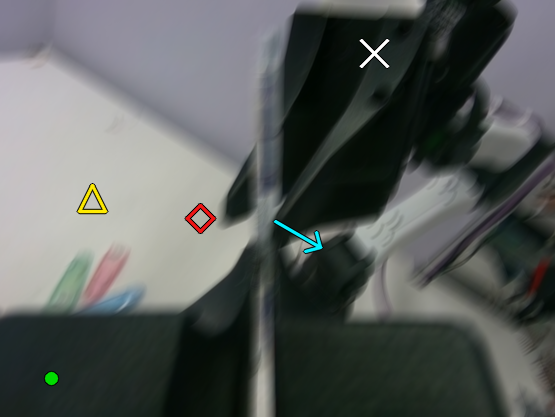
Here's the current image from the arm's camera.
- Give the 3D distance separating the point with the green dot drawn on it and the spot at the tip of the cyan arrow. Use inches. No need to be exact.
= 18
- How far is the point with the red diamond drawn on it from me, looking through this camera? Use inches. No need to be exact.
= 24
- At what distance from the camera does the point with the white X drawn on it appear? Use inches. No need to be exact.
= 6
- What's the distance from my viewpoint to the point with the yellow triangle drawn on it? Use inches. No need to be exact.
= 20
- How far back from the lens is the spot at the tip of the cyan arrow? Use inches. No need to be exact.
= 19
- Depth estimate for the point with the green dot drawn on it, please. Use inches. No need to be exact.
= 1
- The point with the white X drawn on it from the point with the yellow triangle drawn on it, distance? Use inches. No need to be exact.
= 20
